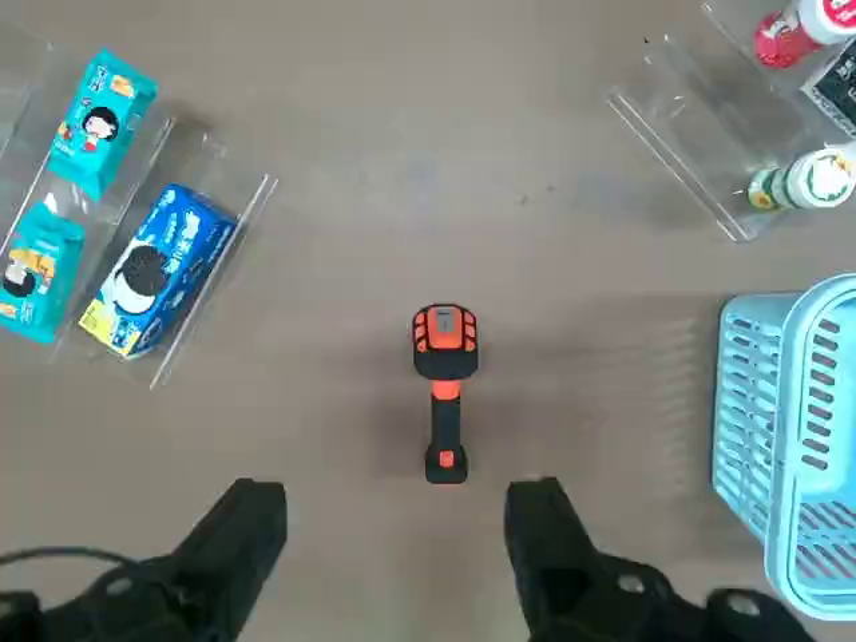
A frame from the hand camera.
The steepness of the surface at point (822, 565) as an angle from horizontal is 83°.
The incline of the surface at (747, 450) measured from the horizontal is 81°.
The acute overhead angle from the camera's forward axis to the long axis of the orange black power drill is 2°.
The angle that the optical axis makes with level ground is 82°.
